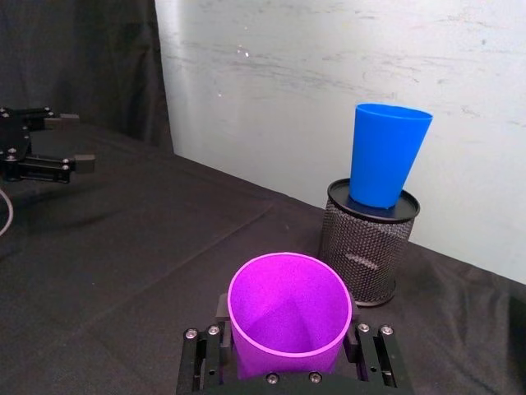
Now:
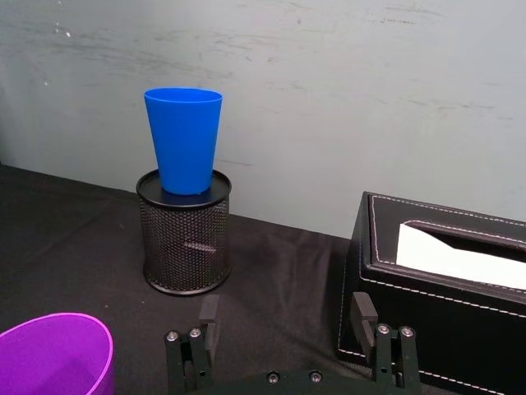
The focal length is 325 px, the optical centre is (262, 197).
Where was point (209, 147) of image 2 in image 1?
[408, 164]
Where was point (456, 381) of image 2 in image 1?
out of view
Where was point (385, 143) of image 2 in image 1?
out of view
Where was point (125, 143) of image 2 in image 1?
[275, 152]
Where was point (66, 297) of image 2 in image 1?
hidden
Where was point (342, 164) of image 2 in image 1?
[511, 200]
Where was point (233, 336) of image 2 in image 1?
[403, 356]
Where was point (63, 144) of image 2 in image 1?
[223, 147]
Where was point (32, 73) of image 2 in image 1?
[211, 86]
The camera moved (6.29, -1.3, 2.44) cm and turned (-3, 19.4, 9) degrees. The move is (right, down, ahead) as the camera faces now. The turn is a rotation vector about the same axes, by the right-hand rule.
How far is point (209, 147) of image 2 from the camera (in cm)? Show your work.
Match in image 1: (408, 164)
Lens distortion: small
With the camera's turn undone = (408, 164) rotated by (3, -19.4, -9) degrees = (283, 138)
Parallax in x = 283 - 209 = 74 px
Pixels from centre = 283 - 262 = 21 px
Depth = (focal length * move right - pixels from centre * move ahead) / parallax = (325 * 6.29 - 21 * 2.44) / 74 = (2044.25 - 51.24) / 74 = 1993.01 / 74 = 26.9 cm
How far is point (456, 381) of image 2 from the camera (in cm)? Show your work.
Match in image 1: out of view, so can't triangulate
Depth by eye: about 23.5 cm
